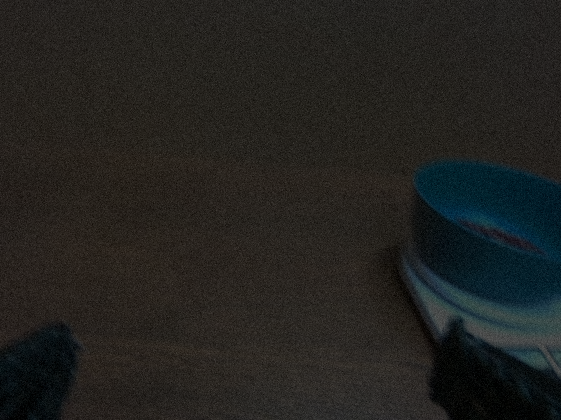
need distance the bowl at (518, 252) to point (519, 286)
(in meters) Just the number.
0.035
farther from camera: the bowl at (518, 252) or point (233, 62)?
point (233, 62)
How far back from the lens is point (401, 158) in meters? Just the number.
0.625
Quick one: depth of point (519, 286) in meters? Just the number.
0.290
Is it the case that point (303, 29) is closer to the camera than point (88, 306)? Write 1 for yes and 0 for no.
0
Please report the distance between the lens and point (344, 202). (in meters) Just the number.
0.521
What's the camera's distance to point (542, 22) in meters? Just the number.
0.533
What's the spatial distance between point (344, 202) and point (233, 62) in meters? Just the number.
0.252
